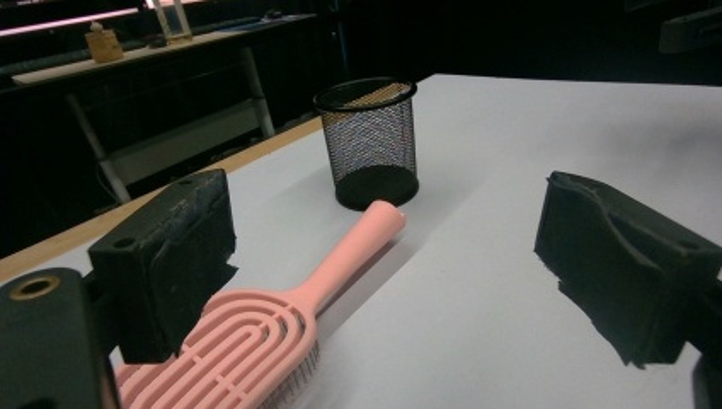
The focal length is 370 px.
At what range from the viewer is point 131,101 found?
5.127 feet

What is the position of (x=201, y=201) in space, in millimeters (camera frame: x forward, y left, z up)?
(83, 36, 1)

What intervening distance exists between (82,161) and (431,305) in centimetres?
165.4

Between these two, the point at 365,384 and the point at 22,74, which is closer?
the point at 365,384

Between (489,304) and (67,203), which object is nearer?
(489,304)

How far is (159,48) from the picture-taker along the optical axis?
1225 millimetres

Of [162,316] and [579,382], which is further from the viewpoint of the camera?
[579,382]

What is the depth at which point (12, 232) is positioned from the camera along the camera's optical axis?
4.435 feet

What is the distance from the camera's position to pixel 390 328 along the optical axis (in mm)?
226

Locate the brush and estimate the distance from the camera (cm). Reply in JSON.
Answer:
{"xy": [281, 324], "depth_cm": 20.6}

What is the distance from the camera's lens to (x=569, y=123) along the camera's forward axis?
45.0cm

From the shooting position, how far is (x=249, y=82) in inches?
73.29

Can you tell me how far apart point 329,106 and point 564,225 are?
242 mm

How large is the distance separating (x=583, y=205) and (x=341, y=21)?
153.4 centimetres

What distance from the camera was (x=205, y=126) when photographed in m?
1.763

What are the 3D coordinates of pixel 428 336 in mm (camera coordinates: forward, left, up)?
(217, -40, -78)

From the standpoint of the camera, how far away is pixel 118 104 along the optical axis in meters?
1.531

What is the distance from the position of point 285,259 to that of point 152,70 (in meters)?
0.976
